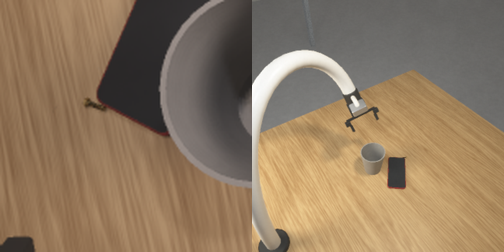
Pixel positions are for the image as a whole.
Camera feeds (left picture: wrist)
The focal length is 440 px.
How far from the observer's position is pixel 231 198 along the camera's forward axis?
29.6 cm

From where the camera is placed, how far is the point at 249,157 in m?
0.238

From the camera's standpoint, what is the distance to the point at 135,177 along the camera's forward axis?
0.330 m

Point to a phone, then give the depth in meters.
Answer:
(159, 14), 0.316 meters

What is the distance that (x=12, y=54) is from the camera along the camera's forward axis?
1.259 ft

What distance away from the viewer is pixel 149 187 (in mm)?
325

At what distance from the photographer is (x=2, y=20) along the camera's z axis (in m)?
0.389
